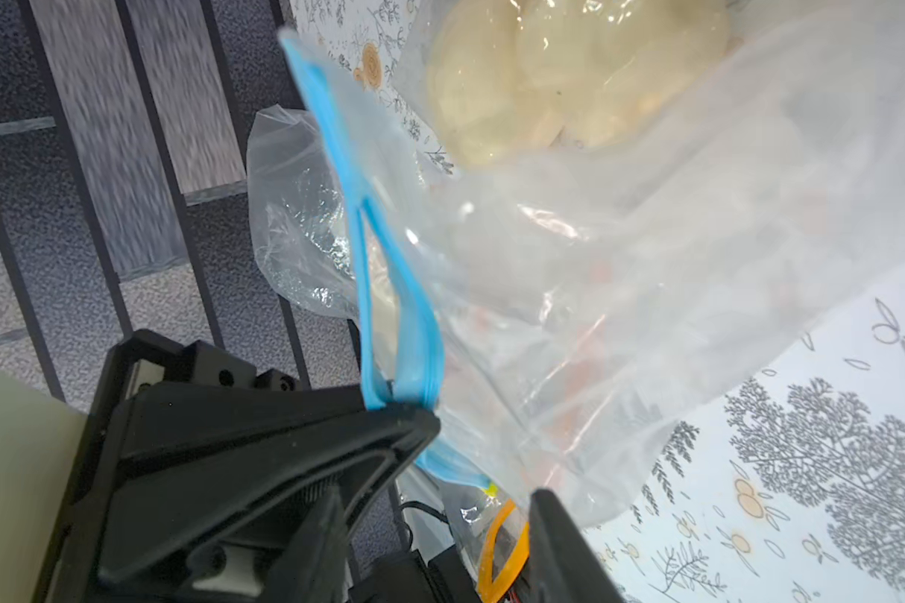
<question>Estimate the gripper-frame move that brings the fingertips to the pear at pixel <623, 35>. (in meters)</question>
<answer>right by 0.066 m, up by 0.067 m, forward by 0.124 m</answer>
